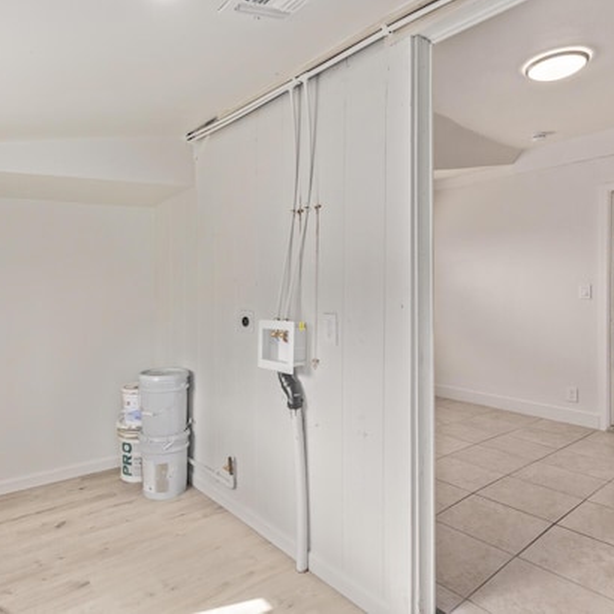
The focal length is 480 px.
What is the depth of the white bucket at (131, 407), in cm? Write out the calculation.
Edges: (130, 384), (130, 429)
True size ≈ 31.1 cm
Size in pixels = 429 - 384 = 45 px
Depth = focal length × true size / size in pixels = 480 × 31.1 / 45 = 331.7 cm
